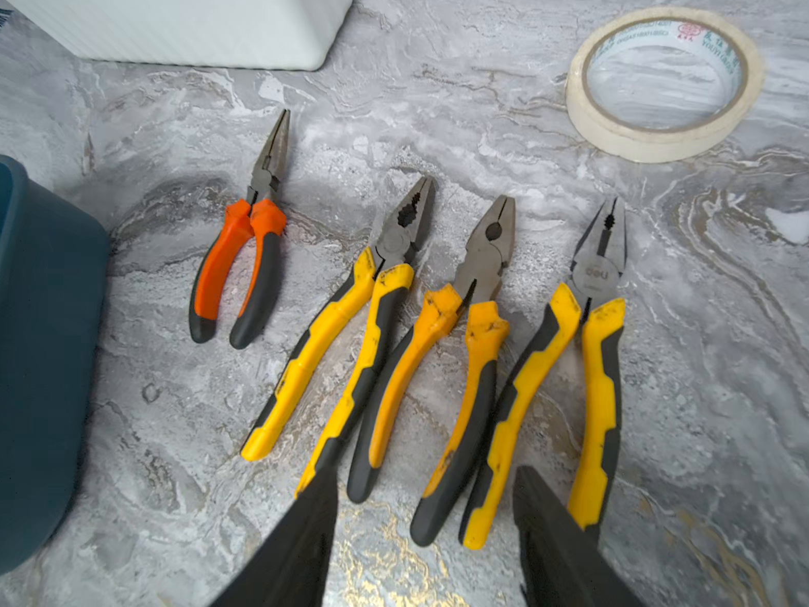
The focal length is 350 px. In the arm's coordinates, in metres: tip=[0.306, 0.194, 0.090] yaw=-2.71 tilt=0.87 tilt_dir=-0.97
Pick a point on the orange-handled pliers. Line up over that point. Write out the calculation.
Orange-handled pliers: at (253, 216)
Going straight down, the gripper lands at: (458, 472)
Gap right in the picture ≈ -0.129 m
Gap up in the picture ≈ 0.136 m
Picture right, in the arm's axes = (cos(yaw), sin(yaw)) = (cos(-2.71), sin(-2.71)) = (-0.908, -0.418)
Picture up, in the arm's axes = (-sin(yaw), cos(yaw)) = (0.418, -0.908)
Move = gap right × picture right + gap up × picture up = -0.129 × (-0.908, -0.418) + 0.136 × (0.418, -0.908) = (0.174, -0.070) m
Target = tip + move = (0.306, 0.194) + (0.174, -0.070) = (0.480, 0.124) m
Distance to move = √(0.174² + (-0.070)²) = 0.188 m
Lined up to begin with (within 0.02 m)? 0.188 ≥ 0.02, so no
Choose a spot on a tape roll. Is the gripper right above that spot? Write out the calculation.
Tape roll: at (689, 30)
Going straight down, the gripper lands at: (458, 472)
Gap right in the picture ≈ 0.151 m
Gap up in the picture ≈ 0.235 m
Picture right, in the arm's axes = (cos(yaw), sin(yaw)) = (cos(-2.71), sin(-2.71)) = (-0.908, -0.418)
Picture up, in the arm's axes = (-sin(yaw), cos(yaw)) = (0.418, -0.908)
Move = gap right × picture right + gap up × picture up = 0.151 × (-0.908, -0.418) + 0.235 × (0.418, -0.908) = (-0.039, -0.276) m
Target = tip + move = (0.306, 0.194) + (-0.039, -0.276) = (0.267, -0.082) m
Distance to move = √((-0.039)² + (-0.276)²) = 0.279 m
Lined up (within 0.02 m)? 0.279 ≥ 0.02, so no
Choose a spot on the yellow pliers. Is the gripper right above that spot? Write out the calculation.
Yellow pliers: at (586, 302)
Going straight down, the gripper lands at: (458, 472)
Gap right in the picture ≈ 0.065 m
Gap up in the picture ≈ 0.071 m
Picture right, in the arm's axes = (cos(yaw), sin(yaw)) = (cos(-2.71), sin(-2.71)) = (-0.908, -0.418)
Picture up, in the arm's axes = (-sin(yaw), cos(yaw)) = (0.418, -0.908)
Move = gap right × picture right + gap up × picture up = 0.065 × (-0.908, -0.418) + 0.071 × (0.418, -0.908) = (-0.029, -0.092) m
Target = tip + move = (0.306, 0.194) + (-0.029, -0.092) = (0.277, 0.102) m
Distance to move = √((-0.029)² + (-0.092)²) = 0.096 m
Lined up (within 0.02 m)? 0.096 ≥ 0.02, so no
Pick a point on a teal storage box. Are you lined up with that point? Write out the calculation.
Teal storage box: at (26, 242)
Going straight down, the gripper lands at: (458, 472)
Gap right in the picture ≈ -0.261 m
Gap up in the picture ≈ 0.116 m
Picture right, in the arm's axes = (cos(yaw), sin(yaw)) = (cos(-2.71), sin(-2.71)) = (-0.908, -0.418)
Picture up, in the arm's axes = (-sin(yaw), cos(yaw)) = (0.418, -0.908)
Move = gap right × picture right + gap up × picture up = -0.261 × (-0.908, -0.418) + 0.116 × (0.418, -0.908) = (0.285, 0.004) m
Target = tip + move = (0.306, 0.194) + (0.285, 0.004) = (0.591, 0.198) m
Distance to move = √(0.285² + 0.004²) = 0.285 m
Lined up (within 0.02 m)? 0.285 ≥ 0.02, so no
